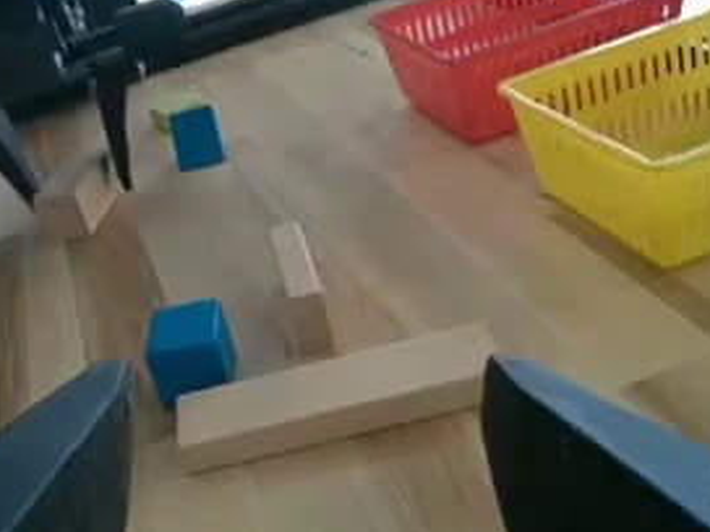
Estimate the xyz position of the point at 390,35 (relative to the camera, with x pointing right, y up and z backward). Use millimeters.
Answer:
(19, 139, -513)

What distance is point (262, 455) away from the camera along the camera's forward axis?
0.31 m

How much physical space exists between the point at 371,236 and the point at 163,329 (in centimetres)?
13.2

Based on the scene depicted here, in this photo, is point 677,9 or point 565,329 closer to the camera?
point 565,329

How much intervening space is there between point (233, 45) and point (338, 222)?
0.36 meters

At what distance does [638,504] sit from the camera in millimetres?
76

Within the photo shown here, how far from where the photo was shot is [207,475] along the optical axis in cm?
30.6

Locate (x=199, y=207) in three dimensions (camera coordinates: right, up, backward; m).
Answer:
(-0.091, 0.034, -0.485)

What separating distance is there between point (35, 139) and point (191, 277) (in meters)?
0.29

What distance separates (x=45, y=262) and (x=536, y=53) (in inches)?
11.49

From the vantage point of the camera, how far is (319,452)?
308 millimetres

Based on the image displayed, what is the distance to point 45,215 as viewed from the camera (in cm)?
47.8

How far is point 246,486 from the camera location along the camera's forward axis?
0.30m

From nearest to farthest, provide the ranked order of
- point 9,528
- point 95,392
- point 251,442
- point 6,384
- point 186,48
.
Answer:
point 9,528, point 95,392, point 251,442, point 6,384, point 186,48

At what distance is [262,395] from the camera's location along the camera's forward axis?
0.32 metres

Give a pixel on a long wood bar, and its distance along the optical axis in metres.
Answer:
(332,397), 0.310 metres

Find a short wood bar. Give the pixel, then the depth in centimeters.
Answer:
(293, 288), 34.6 centimeters

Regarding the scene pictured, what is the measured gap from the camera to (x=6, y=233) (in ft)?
1.65

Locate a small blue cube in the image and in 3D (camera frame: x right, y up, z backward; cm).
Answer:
(194, 342), at (-6.3, -3.0, -32.3)

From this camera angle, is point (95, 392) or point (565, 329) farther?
point (565, 329)
